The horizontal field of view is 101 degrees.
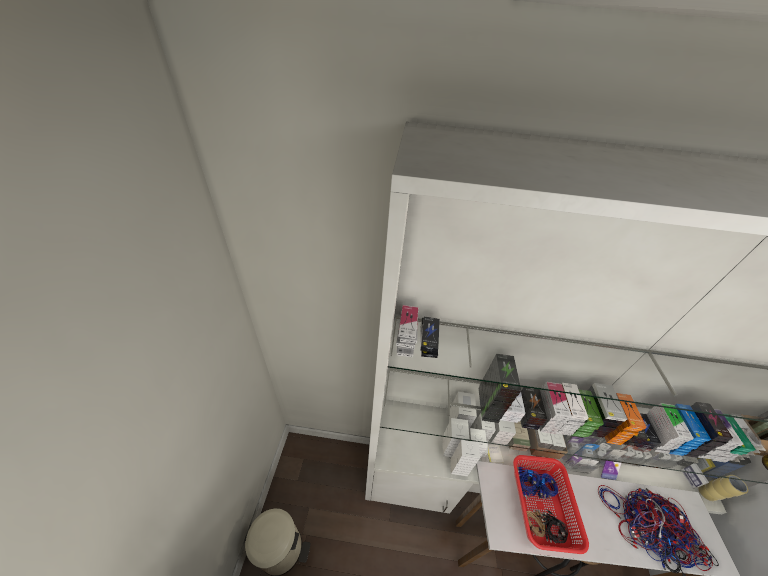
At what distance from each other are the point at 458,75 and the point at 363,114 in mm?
266

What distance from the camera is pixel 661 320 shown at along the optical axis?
48.38 inches

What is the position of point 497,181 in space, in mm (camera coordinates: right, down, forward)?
(223, -209, 625)

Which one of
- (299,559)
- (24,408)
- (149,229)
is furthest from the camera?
(299,559)

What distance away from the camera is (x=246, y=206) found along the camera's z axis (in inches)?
44.97

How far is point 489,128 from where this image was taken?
0.88m

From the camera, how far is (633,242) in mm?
1027

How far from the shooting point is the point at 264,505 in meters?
2.07

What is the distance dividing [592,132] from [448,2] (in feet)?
1.61

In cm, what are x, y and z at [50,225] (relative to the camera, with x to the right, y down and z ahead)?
(-66.7, -12.5, 63.6)

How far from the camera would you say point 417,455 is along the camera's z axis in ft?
5.50

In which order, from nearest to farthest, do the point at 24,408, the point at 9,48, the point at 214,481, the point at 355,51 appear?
the point at 9,48 → the point at 24,408 → the point at 355,51 → the point at 214,481

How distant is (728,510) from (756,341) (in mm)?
994

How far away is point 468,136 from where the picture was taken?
32.38 inches

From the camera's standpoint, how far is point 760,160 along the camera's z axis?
0.83 m

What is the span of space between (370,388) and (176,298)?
1176 millimetres

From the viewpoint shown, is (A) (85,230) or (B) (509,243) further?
(B) (509,243)

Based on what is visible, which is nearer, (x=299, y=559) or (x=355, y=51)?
(x=355, y=51)

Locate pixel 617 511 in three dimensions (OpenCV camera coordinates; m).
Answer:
(1.122, 1.074, 1.528)

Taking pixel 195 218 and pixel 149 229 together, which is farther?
pixel 195 218

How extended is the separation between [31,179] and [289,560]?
203.7 centimetres

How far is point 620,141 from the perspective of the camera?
33.75 inches

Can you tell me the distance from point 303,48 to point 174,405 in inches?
45.82
